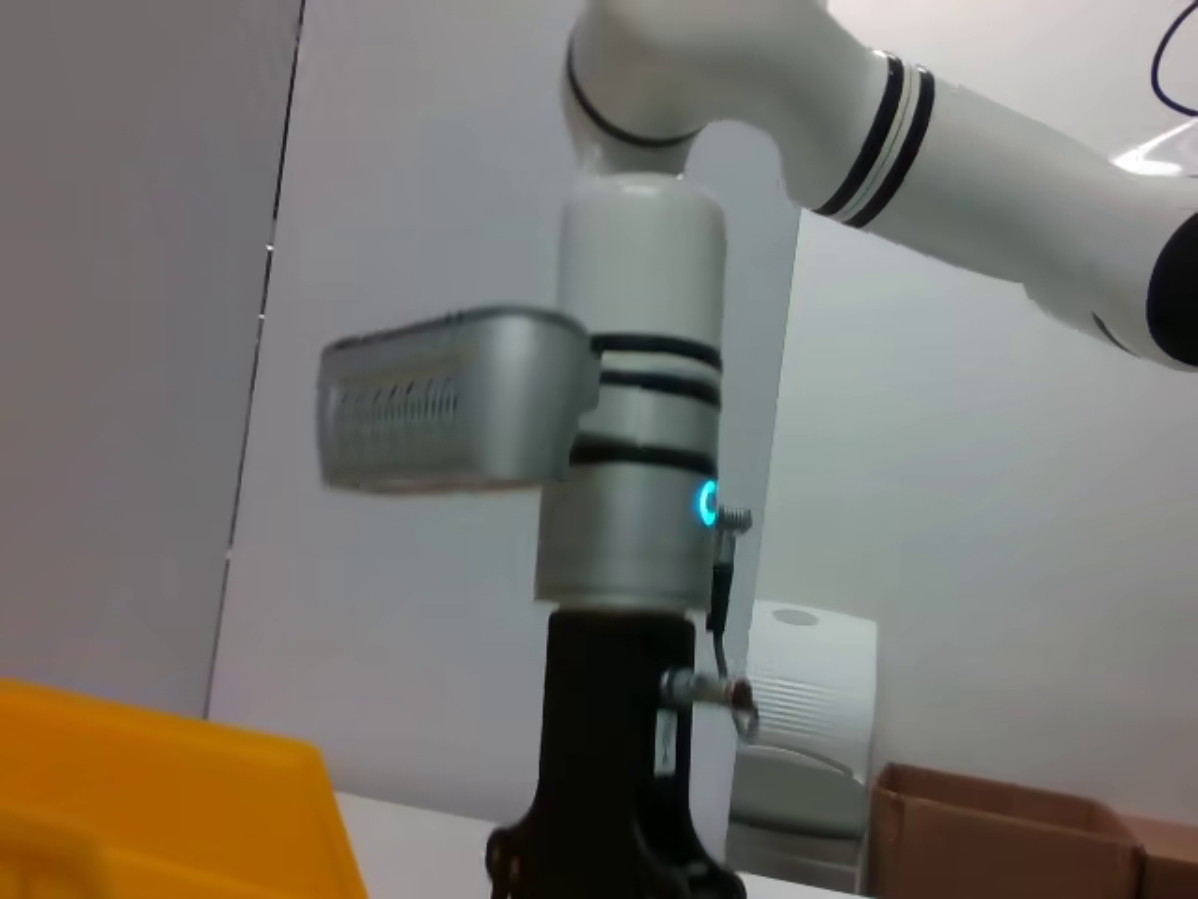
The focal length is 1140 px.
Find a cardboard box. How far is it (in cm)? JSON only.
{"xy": [949, 834], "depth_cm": 235.3}
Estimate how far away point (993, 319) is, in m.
2.387
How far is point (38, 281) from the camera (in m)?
0.631
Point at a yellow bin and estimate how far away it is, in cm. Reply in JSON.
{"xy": [126, 804], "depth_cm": 49.2}
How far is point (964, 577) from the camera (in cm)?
242.5
